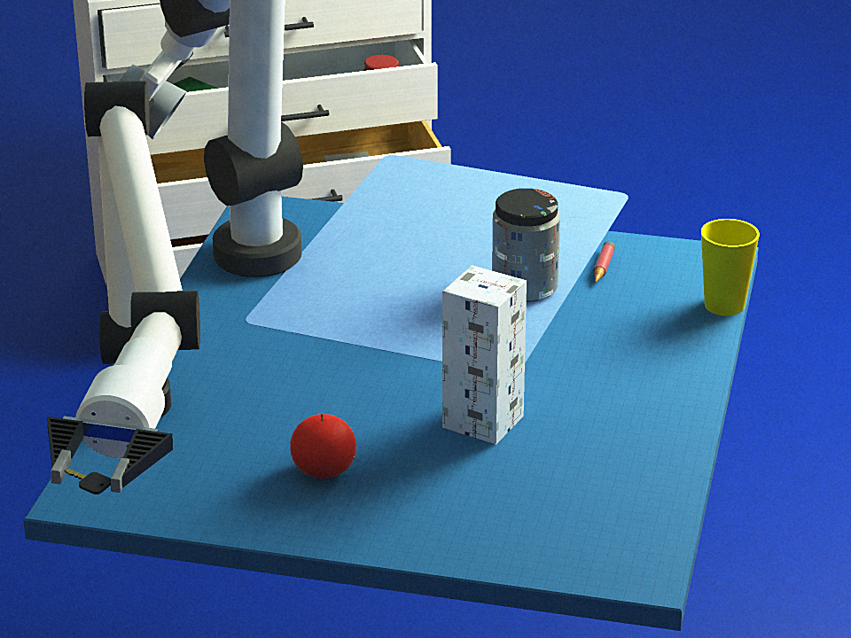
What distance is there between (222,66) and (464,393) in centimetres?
178.4

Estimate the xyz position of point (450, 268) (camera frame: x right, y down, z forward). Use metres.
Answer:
(0.034, -0.066, 2.961)

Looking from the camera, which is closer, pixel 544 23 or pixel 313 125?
pixel 313 125

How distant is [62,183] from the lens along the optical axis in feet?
15.580

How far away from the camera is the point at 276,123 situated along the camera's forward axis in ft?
9.381

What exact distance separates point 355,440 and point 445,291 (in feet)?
0.650

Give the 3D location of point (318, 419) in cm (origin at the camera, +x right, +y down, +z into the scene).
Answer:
(-12.1, 11.4, 252.8)

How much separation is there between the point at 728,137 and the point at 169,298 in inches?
110.21

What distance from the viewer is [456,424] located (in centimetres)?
262.3

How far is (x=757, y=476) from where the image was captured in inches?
150.19

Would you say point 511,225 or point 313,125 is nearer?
point 511,225

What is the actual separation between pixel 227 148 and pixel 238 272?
0.176m

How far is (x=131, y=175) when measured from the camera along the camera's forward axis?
2434mm

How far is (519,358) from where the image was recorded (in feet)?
8.530

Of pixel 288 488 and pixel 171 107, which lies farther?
pixel 171 107

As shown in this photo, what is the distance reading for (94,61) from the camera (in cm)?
399.6

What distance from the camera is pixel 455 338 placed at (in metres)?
2.564

